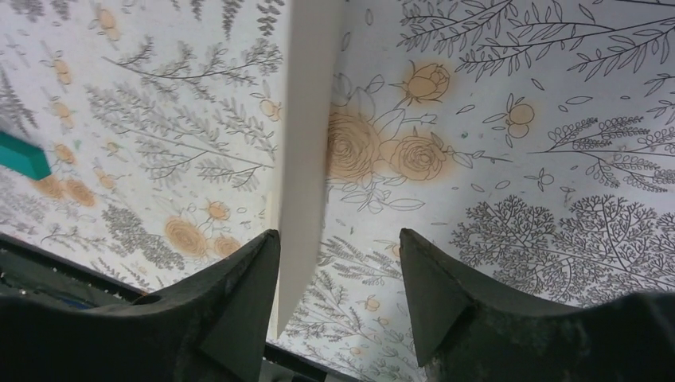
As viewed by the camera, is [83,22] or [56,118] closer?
[83,22]

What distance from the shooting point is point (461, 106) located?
0.529 feet

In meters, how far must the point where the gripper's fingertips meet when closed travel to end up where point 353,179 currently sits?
0.06

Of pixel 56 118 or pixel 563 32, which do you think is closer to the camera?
pixel 563 32

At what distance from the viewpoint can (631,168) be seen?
0.15m

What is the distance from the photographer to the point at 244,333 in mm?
97

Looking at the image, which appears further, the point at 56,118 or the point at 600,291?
the point at 56,118

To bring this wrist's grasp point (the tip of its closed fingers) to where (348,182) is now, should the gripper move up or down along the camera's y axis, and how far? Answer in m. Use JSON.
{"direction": "up", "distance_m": 0.026}

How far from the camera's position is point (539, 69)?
143mm

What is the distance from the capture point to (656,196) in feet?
0.51

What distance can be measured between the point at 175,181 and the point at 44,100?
0.11 meters

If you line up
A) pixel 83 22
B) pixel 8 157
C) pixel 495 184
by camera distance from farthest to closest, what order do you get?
pixel 8 157 > pixel 83 22 > pixel 495 184

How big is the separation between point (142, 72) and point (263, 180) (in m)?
0.10

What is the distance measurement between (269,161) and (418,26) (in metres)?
0.11

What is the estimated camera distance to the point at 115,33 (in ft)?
0.65

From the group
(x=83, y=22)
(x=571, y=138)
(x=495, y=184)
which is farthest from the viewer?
(x=83, y=22)

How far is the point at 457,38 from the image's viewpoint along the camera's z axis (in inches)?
5.76

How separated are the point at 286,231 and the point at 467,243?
0.11 metres

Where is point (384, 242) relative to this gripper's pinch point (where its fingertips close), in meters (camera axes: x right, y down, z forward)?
(0.029, 0.012, 0.072)

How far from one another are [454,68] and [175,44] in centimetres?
14.9

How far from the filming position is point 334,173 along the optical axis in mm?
204

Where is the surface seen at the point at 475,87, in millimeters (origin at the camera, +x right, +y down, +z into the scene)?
(61, -49, 155)

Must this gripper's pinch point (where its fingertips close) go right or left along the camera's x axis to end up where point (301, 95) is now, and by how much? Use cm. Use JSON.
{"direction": "left", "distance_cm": 1.9}

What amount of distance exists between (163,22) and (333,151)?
0.378ft

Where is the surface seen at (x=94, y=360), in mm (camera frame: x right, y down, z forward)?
(-32, 21, 44)

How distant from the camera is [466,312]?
70 mm

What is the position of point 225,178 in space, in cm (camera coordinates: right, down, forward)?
(-7.8, -1.1, 23.3)
